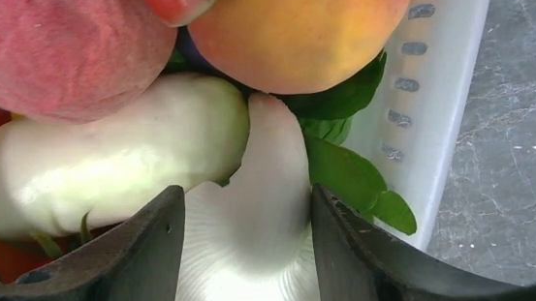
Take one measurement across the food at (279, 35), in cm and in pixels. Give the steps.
Physical size ≈ 6.3 cm
Opposite edges: (189, 30), (384, 42)
Size in pixels = √((384 − 189)² + (42 − 30)²) = 195 px
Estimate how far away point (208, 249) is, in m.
0.15
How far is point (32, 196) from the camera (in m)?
0.16
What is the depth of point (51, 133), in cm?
16.2
